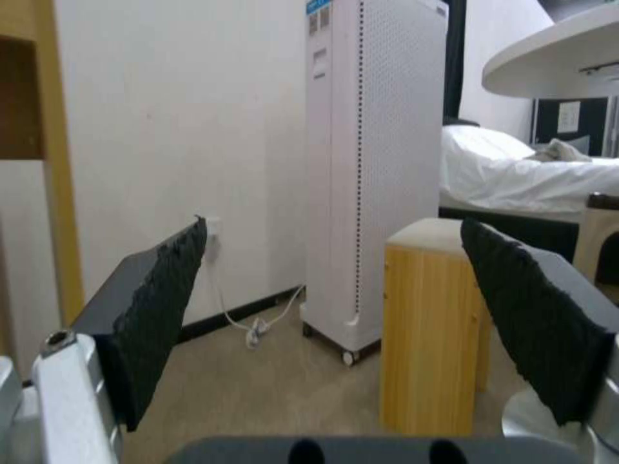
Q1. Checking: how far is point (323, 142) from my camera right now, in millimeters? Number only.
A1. 1137

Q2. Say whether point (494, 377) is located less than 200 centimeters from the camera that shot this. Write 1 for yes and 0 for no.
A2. 1

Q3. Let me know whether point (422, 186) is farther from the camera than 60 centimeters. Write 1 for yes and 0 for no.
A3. 1

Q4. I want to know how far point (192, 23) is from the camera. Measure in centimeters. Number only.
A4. 122

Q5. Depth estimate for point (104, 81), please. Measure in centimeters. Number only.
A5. 106

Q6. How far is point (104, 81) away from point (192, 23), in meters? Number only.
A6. 0.37

